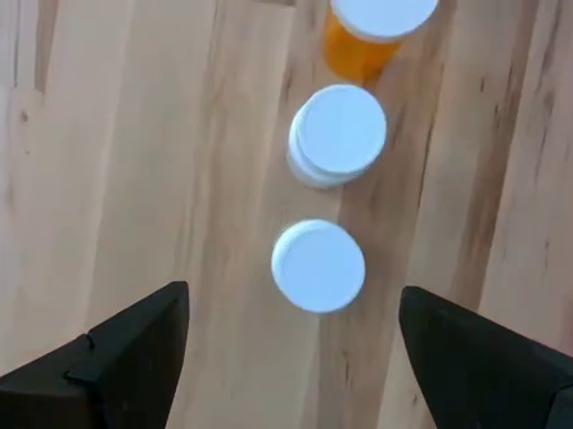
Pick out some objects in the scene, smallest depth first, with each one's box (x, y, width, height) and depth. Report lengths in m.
- white bottle: [288, 85, 99, 103]; 0.164 m
- white bottle: [271, 220, 95, 93]; 0.167 m
- orange pill bottle: [324, 0, 114, 83]; 0.172 m

